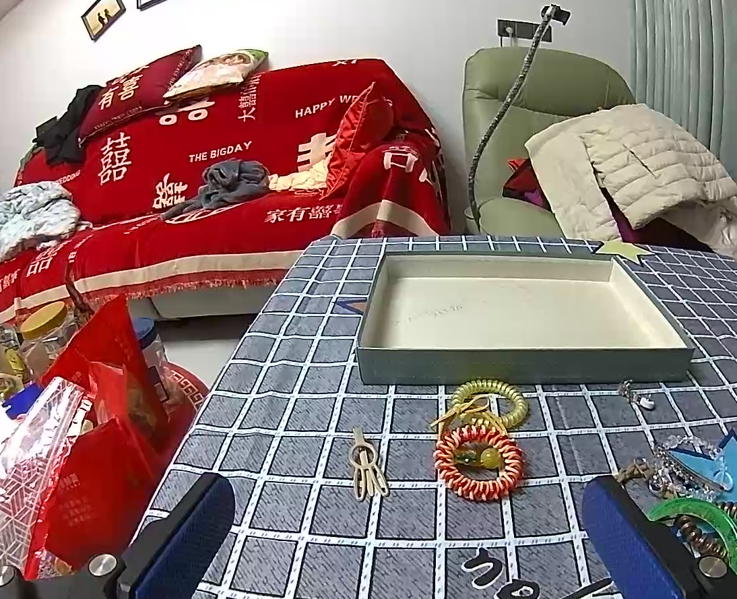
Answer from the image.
What's the distance to the surface at (x=126, y=287) from the camera position, in cm? Roughly is fine. -> Depth: 131 cm.
Of the surface at (x=662, y=288) and the surface at (x=619, y=453), which lies nearer to the camera? -> the surface at (x=619, y=453)
How far is the surface at (x=660, y=180) from me, looking through this camera, in cm? Roughly is fine. -> About 68 cm from the camera.
With the surface at (x=559, y=405) as zero, what's the depth of the surface at (x=85, y=220), in cm? Roughly is fine. -> Around 153 cm deeper.
distance from the surface at (x=660, y=180) to the surface at (x=559, y=405), in cm? Roughly is fine. -> About 69 cm.
dist the surface at (x=619, y=453) to the surface at (x=662, y=288), in cm? Roughly is fine. -> Close to 33 cm.
Say whether the surface at (x=371, y=535) is located less than 9.8 cm from the camera that shot this. -> No
